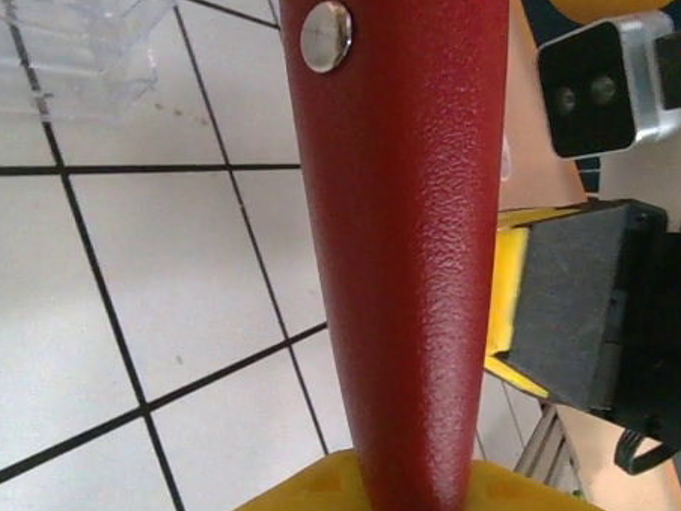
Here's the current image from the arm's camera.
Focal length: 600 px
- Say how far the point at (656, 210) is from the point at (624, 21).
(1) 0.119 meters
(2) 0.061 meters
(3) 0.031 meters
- 2
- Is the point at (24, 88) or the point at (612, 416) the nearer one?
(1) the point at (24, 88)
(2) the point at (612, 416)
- 2
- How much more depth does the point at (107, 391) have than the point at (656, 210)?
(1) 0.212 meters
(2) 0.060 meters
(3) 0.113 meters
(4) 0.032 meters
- 2
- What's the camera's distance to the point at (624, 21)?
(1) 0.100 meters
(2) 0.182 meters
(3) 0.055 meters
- 2
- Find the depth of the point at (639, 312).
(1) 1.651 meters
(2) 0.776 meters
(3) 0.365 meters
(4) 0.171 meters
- 4
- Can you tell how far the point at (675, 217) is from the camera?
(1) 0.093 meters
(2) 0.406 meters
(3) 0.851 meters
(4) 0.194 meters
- 4
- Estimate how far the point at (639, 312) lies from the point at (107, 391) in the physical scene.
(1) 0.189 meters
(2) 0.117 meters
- 1
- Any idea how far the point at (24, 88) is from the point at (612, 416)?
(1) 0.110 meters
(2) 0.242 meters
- 2
